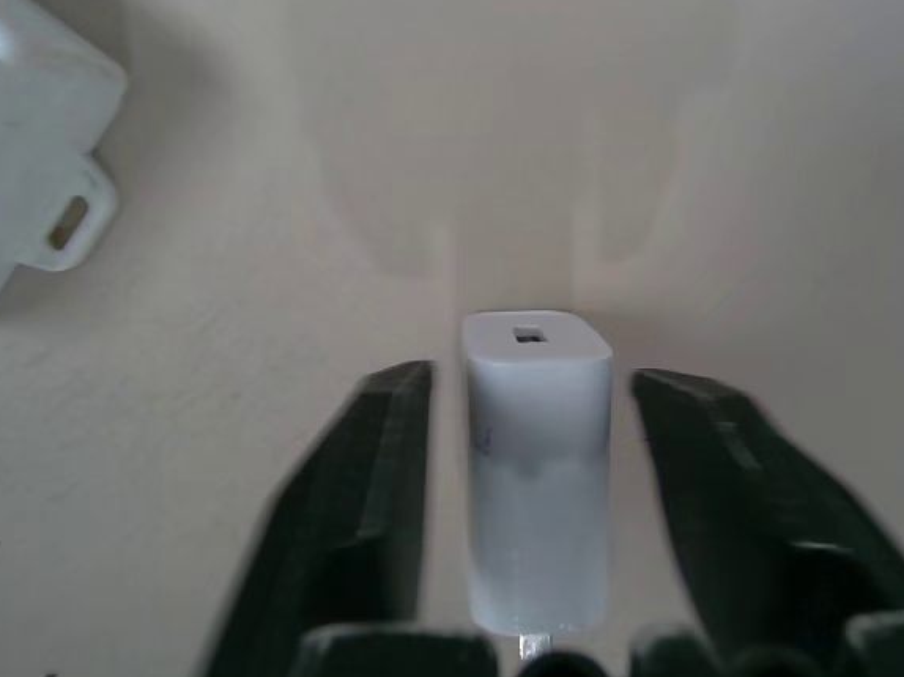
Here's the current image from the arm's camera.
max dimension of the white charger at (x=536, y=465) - 0.052 m
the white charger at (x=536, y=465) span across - 0.022 m
